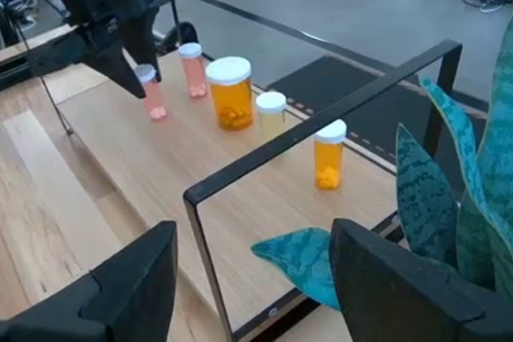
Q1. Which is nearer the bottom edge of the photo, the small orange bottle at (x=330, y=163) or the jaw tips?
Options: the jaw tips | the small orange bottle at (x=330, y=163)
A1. the jaw tips

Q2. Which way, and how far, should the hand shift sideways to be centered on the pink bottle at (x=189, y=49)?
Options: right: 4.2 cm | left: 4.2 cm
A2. left: 4.2 cm

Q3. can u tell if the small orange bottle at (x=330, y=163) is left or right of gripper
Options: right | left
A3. right

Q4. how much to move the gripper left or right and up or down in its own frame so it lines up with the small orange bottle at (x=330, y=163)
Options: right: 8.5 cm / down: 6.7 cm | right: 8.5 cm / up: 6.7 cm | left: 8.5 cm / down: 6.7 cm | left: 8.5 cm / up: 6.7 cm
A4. right: 8.5 cm / down: 6.7 cm

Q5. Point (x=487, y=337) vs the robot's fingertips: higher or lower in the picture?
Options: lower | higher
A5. lower

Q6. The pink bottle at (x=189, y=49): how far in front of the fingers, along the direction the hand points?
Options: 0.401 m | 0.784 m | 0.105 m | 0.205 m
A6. 0.401 m

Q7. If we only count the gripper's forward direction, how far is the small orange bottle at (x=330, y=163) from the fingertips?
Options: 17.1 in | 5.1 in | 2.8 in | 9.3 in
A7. 9.3 in

